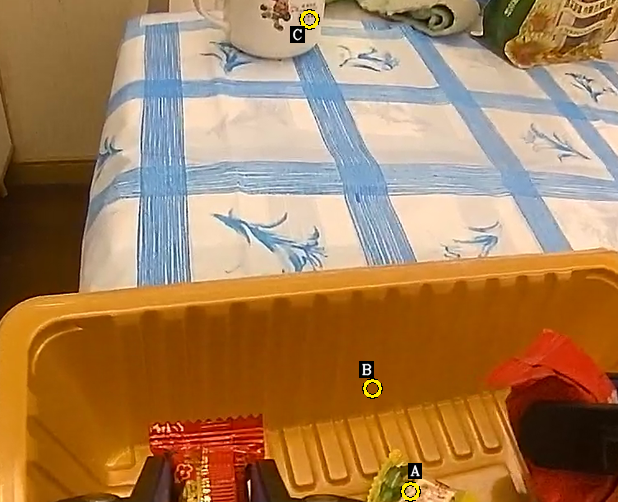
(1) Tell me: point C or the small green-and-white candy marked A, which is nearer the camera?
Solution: It looks like the small green-and-white candy marked A is nearer.
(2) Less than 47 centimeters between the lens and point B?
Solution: yes
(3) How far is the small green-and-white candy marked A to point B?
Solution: 4.8 centimeters
